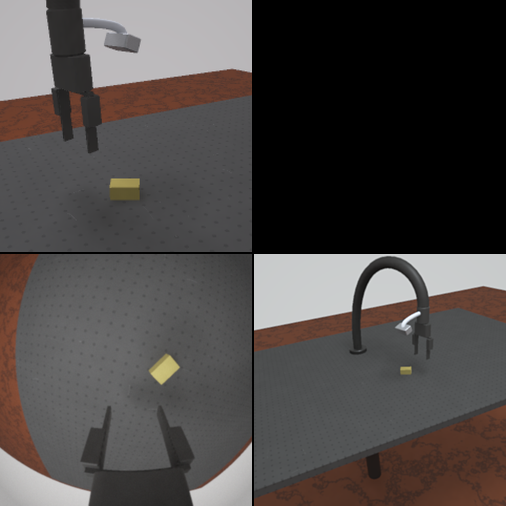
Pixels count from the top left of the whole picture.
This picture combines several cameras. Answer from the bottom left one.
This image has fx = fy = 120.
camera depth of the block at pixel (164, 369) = 7.7 inches
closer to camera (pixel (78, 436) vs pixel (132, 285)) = pixel (132, 285)
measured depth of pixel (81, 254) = 5.2 inches
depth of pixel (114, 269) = 5.9 inches
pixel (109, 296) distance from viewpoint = 6.7 inches
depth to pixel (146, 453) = 12.1 inches
